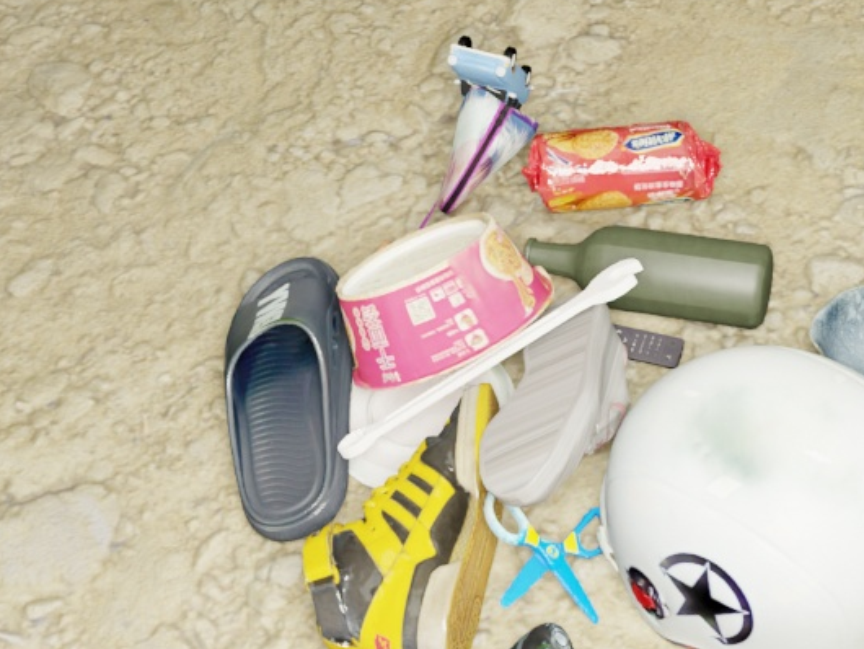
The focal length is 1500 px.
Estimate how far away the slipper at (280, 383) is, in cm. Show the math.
Edge pixels: (288, 261), (288, 541)
Actual size across the line of sight ≈ 22.4 cm
Apparent size = 541 − 261 = 280 px
Depth = focal length × actual size ÷ apparent size = 1500 × 22.4 ÷ 280 = 120.0 cm
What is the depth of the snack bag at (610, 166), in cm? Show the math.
Edge pixels: (524, 174), (721, 158)
Actual size across the line of sight ≈ 17.5 cm
Apparent size = √((721 − 524)² + (174 − 158)²) = 198 px
Depth = focal length × actual size ÷ apparent size = 1500 × 17.5 ÷ 198 = 132.6 cm
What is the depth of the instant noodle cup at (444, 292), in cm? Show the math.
Edge pixels: (354, 383), (547, 275)
Actual size across the line of sight ≈ 17.6 cm
Apparent size = √((547 − 354)² + (383 − 275)²) = 221 px
Depth = focal length × actual size ÷ apparent size = 1500 × 17.6 ÷ 221 = 119.5 cm
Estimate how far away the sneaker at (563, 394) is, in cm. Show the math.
Edge pixels: (606, 306), (510, 506)
Actual size across the line of sight ≈ 16.9 cm
Apparent size = √((606 − 510)² + (506 − 306)²) = 222 px
Depth = focal length × actual size ÷ apparent size = 1500 × 16.9 ÷ 222 = 114.2 cm
